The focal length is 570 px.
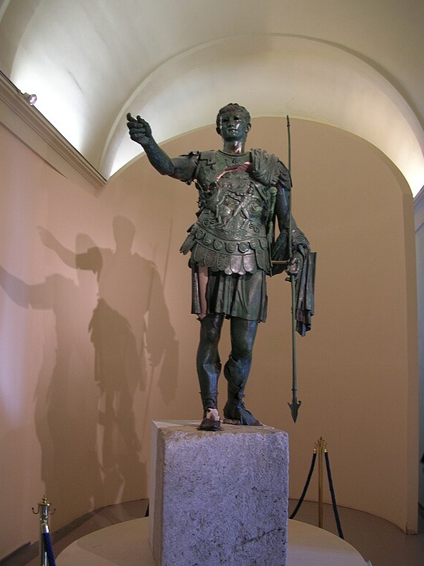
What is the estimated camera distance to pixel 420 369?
5.49 m

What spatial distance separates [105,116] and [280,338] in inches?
102

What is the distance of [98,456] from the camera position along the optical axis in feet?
15.9

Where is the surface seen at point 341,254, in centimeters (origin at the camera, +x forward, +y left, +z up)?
(535, -122, 26)

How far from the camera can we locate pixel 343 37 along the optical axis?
4.78 meters

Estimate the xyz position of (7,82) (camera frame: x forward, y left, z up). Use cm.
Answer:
(363, 129, 127)

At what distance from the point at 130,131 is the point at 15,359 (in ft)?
5.90

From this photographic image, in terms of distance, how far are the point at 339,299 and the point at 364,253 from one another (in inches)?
19.1

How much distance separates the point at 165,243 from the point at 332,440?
2.39m

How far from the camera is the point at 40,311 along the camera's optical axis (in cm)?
423

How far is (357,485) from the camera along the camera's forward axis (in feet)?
16.4

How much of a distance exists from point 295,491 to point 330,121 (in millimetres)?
3620

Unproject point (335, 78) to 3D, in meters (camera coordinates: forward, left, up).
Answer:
(5.27, -1.13, 1.88)

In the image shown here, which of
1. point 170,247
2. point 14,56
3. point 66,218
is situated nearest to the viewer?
point 14,56

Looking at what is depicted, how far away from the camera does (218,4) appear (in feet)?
15.2

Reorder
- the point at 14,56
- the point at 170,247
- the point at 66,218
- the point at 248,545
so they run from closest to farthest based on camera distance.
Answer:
the point at 248,545
the point at 14,56
the point at 66,218
the point at 170,247

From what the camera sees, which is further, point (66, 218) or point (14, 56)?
point (66, 218)

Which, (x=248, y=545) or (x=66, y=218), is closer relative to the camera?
(x=248, y=545)

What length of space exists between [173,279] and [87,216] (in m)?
1.03

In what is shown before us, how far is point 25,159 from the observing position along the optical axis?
4.05 meters

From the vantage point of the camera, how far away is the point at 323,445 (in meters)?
3.89

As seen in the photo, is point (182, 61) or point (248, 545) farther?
point (182, 61)

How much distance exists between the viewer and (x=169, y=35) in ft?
16.0
